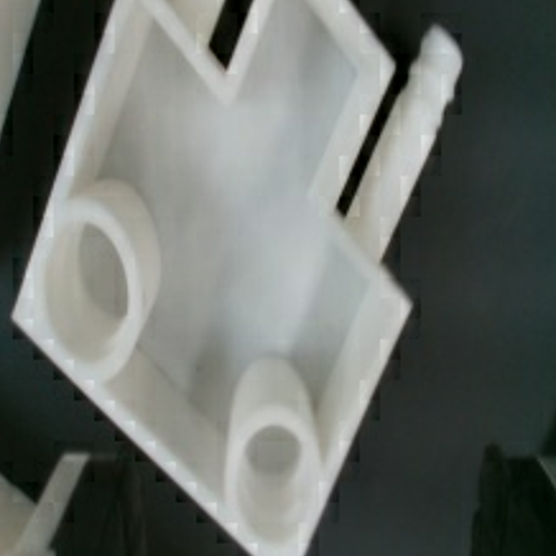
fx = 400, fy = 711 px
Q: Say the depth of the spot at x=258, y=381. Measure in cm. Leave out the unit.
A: 14.6
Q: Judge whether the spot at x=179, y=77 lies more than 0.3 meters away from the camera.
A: No.
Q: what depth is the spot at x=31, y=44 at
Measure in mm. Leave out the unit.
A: 139
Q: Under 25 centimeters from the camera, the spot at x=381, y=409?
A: Yes.
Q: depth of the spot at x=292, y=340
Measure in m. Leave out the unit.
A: 0.157
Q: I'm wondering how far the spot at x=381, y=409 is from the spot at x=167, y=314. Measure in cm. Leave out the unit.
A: 8.8
